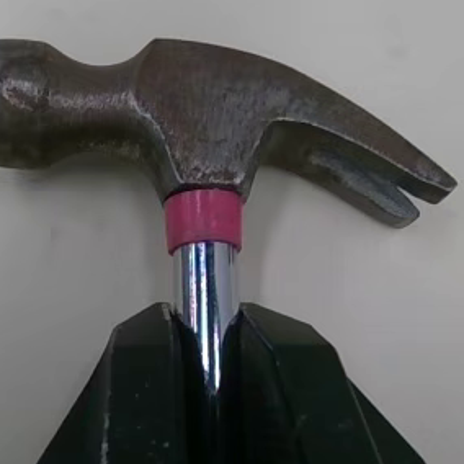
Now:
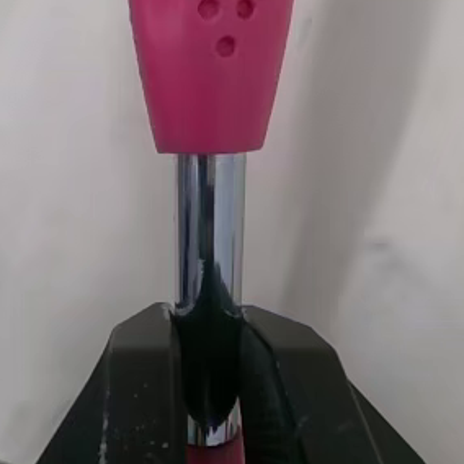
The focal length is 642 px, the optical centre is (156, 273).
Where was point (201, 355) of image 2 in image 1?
moved
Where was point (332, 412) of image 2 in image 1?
on the gripper
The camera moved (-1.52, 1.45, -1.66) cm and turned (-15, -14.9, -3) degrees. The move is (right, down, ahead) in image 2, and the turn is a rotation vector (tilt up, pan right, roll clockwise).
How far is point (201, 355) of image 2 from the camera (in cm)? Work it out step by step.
In image 1: it moved, so can't triangulate
Estimated depth ≈ 9.6 cm
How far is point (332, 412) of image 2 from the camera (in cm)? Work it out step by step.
In image 1: it moves with the camera, so can't triangulate
Estimated depth ≈ 6.9 cm
